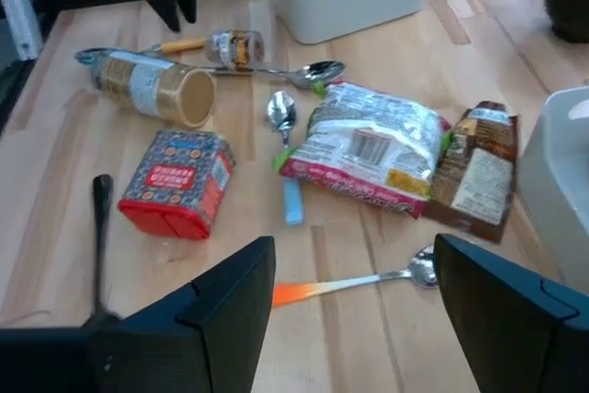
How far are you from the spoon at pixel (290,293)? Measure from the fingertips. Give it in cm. 17.5
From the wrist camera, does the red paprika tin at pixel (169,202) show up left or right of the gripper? left
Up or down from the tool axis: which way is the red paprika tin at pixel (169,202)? down
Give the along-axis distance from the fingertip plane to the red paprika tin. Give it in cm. 15.2
